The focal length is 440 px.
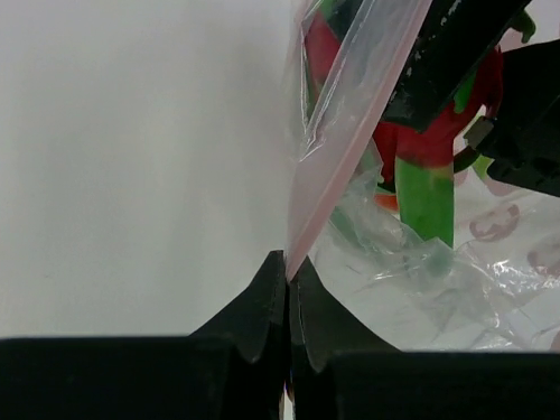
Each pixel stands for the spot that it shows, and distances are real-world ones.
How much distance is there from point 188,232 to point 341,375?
0.29m

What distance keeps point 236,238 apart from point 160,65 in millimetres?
144

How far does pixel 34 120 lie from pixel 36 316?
0.12 metres

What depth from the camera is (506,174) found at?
0.14m

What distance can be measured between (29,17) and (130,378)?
13.45 inches

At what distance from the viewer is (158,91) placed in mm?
326

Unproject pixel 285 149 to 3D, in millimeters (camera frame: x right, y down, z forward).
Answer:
(4, -50, 364)

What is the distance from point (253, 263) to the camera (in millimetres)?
329

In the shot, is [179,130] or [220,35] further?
[220,35]

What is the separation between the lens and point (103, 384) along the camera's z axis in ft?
0.11

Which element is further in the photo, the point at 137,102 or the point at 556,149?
the point at 137,102

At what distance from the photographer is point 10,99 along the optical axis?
28.0 centimetres

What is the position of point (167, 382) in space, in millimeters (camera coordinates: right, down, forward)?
(-8, 13, 32)

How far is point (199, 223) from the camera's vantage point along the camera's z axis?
1.039 feet

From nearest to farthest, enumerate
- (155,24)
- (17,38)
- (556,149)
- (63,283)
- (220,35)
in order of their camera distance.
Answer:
(556,149), (63,283), (17,38), (155,24), (220,35)

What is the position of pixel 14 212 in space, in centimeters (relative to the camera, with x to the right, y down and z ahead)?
(-16.3, 0.1, 26.6)

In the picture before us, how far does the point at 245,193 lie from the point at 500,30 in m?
0.24

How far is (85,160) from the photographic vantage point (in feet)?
0.96

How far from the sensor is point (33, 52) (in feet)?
0.96

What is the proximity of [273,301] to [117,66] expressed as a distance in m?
0.28

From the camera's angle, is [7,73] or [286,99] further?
[286,99]

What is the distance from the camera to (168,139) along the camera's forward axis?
32.1 centimetres

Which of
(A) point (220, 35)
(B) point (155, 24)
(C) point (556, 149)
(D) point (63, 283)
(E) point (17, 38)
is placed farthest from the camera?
(A) point (220, 35)
